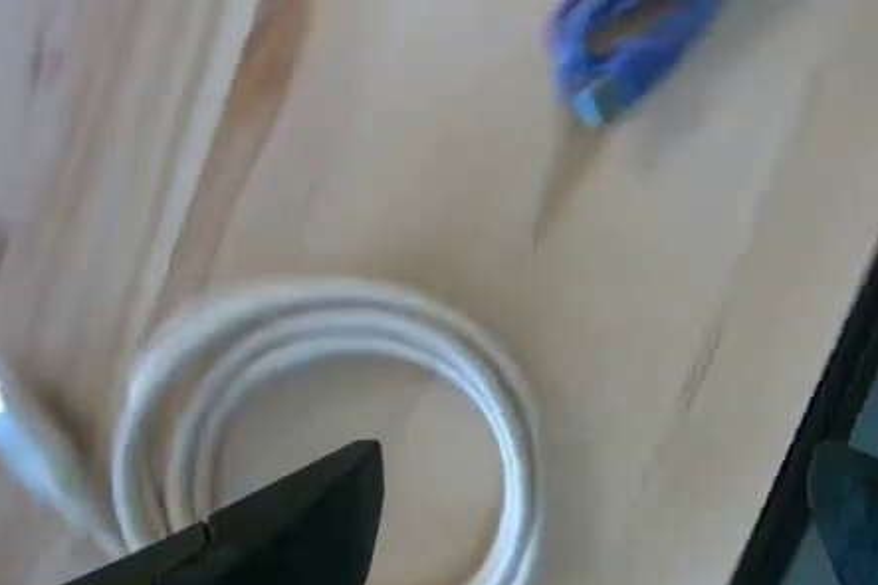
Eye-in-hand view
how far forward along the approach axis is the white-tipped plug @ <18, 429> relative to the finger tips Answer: approx. 0.075 m
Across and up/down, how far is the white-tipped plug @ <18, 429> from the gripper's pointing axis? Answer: left: 0.165 m; down: 0.028 m
